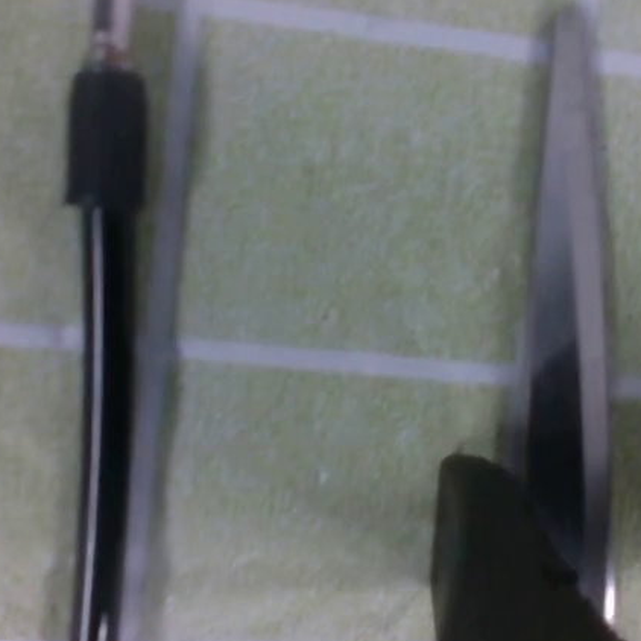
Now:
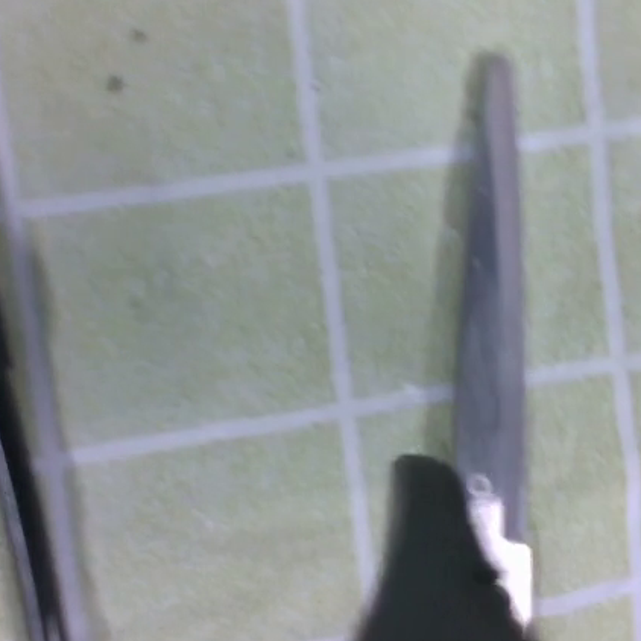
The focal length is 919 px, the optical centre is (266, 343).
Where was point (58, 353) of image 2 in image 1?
[199, 208]
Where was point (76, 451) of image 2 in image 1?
[188, 341]
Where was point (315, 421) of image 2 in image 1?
[485, 378]
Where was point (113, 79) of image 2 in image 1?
out of view
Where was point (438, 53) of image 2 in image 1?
out of view
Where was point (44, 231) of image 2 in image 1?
[222, 46]
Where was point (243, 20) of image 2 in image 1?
out of view
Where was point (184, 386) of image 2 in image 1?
[341, 293]
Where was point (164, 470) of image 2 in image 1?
[289, 390]
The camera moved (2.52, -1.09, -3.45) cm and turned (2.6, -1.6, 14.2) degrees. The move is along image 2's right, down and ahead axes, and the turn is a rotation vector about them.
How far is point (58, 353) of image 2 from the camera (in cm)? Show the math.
Same point in image 1: (199, 208)
Lens distortion: small
Without the rotation = (199, 208) rotated by (-2.6, 1.6, -14.2) degrees = (199, 267)
Disparity in x = 199 − 58 = 141 px
Pixels from centre = 199 − 266 = -67 px
Depth = (focal length × move right − pixels from centre × move ahead) ÷ disparity = (919 × 2.52 − (-67) × (-3.45)) ÷ 141 = (2315.88 − 231.15) ÷ 141 = 2084.73 ÷ 141 = 14.8 cm
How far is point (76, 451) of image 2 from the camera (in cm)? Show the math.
Same point in image 1: (188, 341)
Lens distortion: small
Without the rotation = (188, 341) rotated by (-2.6, 1.6, -14.2) degrees = (220, 398)
Disparity in x = 220 − 76 = 144 px
Pixels from centre = 220 − 266 = -46 px
Depth = (focal length × move right − pixels from centre × move ahead) ÷ disparity = (919 × 2.52 − (-46) × (-3.45)) ÷ 144 = (2315.88 − 158.7) ÷ 144 = 2157.18 ÷ 144 = 15.0 cm
